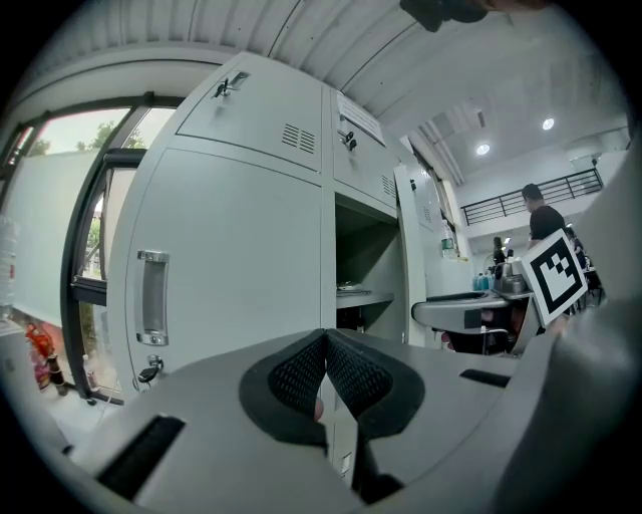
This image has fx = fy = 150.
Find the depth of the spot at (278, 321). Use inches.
7.4 inches
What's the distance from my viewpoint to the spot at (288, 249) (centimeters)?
21.0 centimeters
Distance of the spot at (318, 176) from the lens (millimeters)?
258 millimeters
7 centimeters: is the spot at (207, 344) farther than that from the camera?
Yes
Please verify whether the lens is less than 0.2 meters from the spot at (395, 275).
No
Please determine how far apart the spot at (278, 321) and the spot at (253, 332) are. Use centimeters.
3.5 centimeters
